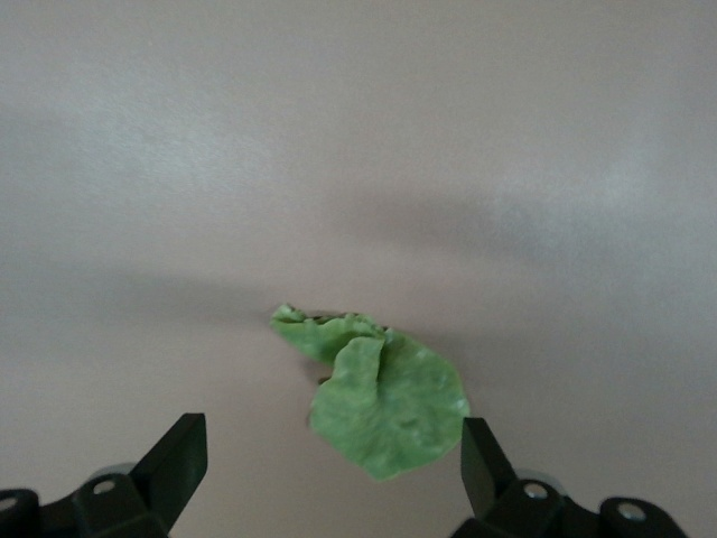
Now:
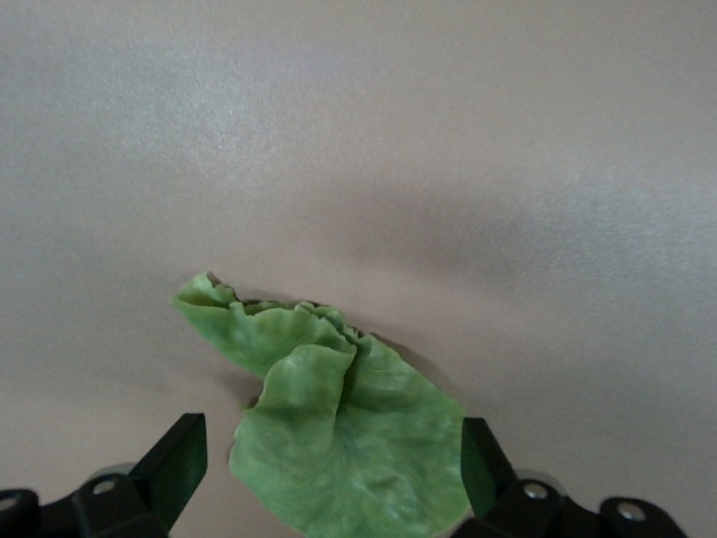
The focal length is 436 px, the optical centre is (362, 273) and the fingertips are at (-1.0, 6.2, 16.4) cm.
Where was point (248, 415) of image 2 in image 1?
[319, 390]
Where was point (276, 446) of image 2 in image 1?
[340, 407]
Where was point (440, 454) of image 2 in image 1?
[444, 398]
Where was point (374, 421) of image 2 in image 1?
[400, 382]
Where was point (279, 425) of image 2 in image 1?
[340, 394]
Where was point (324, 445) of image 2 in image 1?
[371, 402]
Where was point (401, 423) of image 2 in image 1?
[417, 381]
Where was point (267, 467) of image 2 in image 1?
[336, 421]
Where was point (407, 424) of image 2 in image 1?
[421, 381]
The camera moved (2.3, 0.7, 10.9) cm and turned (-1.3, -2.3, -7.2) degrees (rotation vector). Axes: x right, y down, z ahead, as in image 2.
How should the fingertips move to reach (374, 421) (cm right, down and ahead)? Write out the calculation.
In image 1: (400, 382)
Lens distortion: small
Without the rotation = (400, 382) rotated by (1.3, 2.3, 7.2) degrees = (404, 377)
Shift in y = 377 − 421 = -44 px
Pixels from centre = 377 − 273 = 104 px
Depth = (focal length × move down − pixels from centre × move ahead) ÷ shift = (436 × 0.7 − 104 × 10.9) ÷ (-44) = (305.2 − 1133.6) ÷ (-44) = -828.4 ÷ (-44) = 18.8 cm
Right of the camera = (x − centre x) × depth ÷ focal length = (374 − 362) × 18.8 ÷ 436 = 0.5 cm
Down from the camera = (y − centre y) × depth ÷ focal length = (421 − 273) × 18.8 ÷ 436 = 6.4 cm
From the fingertips = (right, down, depth) − fingertips = (0.5, 6.4, 18.8) − (-1.0, 6.2, 16.4) = (1.5, 0.2, 2.4) cm
Would the fingertips close on that exact spot? no
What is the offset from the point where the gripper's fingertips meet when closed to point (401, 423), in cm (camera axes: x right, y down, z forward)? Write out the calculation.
In image 1: (417, 381)
Lens distortion: small
Without the rotation = (417, 381) rotated by (1.3, 2.3, 7.2) degrees = (421, 378)
Shift in y = 378 − 423 = -45 px
Pixels from centre = 378 − 273 = 105 px
Depth = (focal length × move down − pixels from centre × move ahead) ÷ shift = (436 × 0.7 − 105 × 10.9) ÷ (-45) = (305.2 − 1144.5) ÷ (-45) = -839.3 ÷ (-45) = 18.7 cm
Right of the camera = (x − centre x) × depth ÷ focal length = (401 − 362) × 18.7 ÷ 436 = 1.7 cm
Down from the camera = (y − centre y) × depth ÷ focal length = (423 − 273) × 18.7 ÷ 436 = 6.4 cm
From the fingertips = (right, down, depth) − fingertips = (1.7, 6.4, 18.7) − (-1.0, 6.2, 16.4) = (2.7, 0.2, 2.3) cm
Would the fingertips close on that exact spot? no
